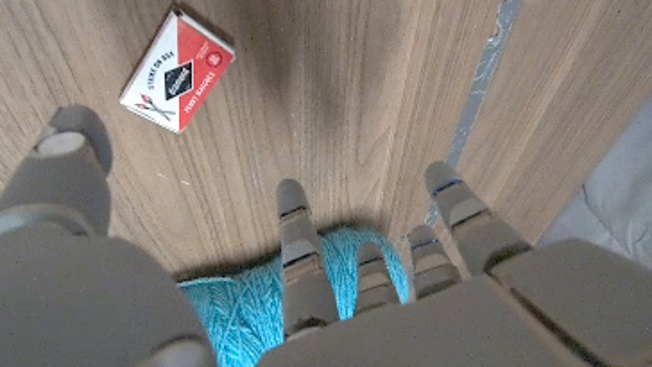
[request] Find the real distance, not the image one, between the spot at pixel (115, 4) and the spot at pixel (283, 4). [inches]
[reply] 3.3
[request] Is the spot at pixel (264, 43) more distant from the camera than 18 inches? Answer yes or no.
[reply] No
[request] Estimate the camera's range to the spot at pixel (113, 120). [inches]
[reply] 8.8
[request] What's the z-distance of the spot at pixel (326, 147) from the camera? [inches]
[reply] 12.2
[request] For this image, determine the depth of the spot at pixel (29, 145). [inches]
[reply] 8.4
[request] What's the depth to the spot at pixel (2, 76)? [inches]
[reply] 7.3
